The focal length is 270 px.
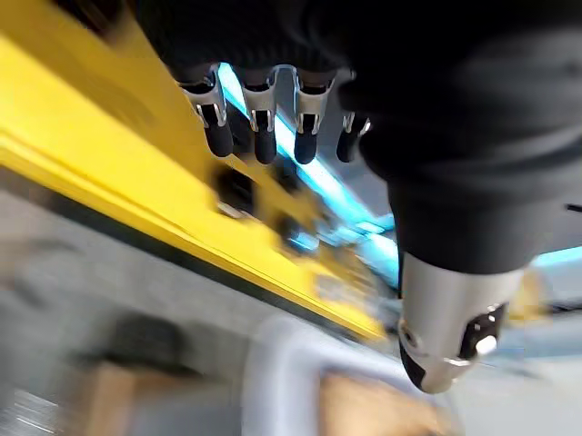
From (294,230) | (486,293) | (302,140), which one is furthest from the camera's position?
(294,230)

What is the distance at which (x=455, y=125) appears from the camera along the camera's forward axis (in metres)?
0.051

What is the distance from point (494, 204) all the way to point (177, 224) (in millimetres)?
422

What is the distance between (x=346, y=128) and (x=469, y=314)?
10.4 centimetres

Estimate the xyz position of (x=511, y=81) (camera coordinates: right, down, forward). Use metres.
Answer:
(0.034, -0.023, 0.044)

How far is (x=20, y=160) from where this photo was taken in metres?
0.313

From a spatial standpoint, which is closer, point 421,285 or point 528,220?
point 528,220

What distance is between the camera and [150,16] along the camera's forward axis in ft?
0.225

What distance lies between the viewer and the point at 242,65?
0.075 meters

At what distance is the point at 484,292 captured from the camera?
0.072m

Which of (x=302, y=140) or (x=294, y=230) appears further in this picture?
(x=294, y=230)

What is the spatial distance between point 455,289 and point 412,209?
0.026 m

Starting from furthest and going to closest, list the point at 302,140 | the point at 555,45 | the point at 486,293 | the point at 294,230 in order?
the point at 294,230 > the point at 302,140 > the point at 486,293 > the point at 555,45

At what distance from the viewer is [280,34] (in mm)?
63

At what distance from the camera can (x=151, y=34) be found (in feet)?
0.237

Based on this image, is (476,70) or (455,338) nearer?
(476,70)

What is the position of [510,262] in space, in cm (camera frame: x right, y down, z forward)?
(5.1, 0.9, 6.6)

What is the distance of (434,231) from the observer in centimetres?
6.8

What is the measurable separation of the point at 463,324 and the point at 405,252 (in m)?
0.027

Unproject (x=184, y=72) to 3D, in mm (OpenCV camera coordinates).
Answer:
(-36, -49, 87)

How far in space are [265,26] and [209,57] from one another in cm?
2.1

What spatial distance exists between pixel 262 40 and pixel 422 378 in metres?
0.125

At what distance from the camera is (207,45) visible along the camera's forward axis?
70 millimetres
